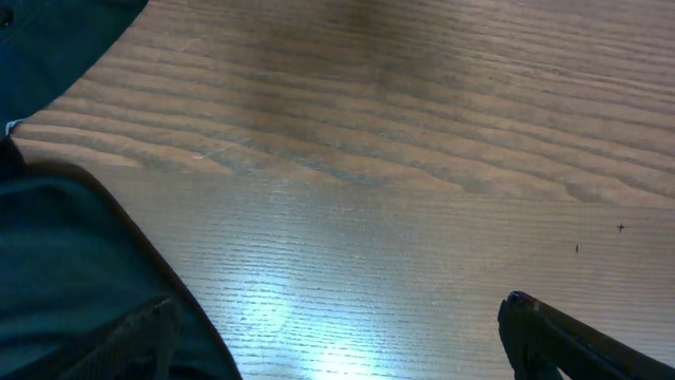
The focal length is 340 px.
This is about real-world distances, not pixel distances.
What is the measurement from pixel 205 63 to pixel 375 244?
0.553 ft

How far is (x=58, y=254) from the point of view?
0.216 meters

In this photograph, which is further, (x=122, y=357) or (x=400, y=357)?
(x=400, y=357)

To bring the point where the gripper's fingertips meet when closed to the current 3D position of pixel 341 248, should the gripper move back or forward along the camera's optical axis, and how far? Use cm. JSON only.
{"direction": "forward", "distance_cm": 14.7}

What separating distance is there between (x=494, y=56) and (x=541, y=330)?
21.8 centimetres

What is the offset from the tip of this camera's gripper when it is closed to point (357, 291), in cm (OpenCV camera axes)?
(1.3, 3.9, 15.0)

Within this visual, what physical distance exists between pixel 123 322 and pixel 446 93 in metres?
0.229

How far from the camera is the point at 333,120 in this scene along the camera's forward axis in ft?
0.772

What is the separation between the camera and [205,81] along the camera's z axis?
0.226 m

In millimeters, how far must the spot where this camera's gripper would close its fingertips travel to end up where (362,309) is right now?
161

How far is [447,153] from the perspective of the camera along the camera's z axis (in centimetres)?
24.4

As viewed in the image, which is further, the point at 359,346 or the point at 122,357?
the point at 359,346

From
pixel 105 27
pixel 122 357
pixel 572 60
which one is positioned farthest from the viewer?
pixel 572 60

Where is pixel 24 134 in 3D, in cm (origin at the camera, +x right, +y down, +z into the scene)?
(-20.3, -3.6, 21.9)

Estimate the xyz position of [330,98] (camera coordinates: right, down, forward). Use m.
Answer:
(-0.007, -0.063, 0.234)

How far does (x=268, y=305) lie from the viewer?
9.45 inches

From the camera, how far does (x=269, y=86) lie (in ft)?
0.755

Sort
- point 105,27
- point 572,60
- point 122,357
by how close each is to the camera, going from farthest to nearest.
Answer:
point 572,60, point 105,27, point 122,357

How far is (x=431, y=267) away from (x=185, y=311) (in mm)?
175

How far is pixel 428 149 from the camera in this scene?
0.795 feet

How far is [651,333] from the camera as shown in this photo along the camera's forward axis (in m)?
0.268

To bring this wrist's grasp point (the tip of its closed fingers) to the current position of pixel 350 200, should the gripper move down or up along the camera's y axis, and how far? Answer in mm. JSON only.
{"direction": "up", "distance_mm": 27}

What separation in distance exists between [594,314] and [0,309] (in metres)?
0.417

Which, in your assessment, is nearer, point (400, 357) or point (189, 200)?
point (189, 200)

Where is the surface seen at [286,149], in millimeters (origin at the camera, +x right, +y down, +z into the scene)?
(-37, -28, 234)

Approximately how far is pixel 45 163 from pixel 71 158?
1.6 cm

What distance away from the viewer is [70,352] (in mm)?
62
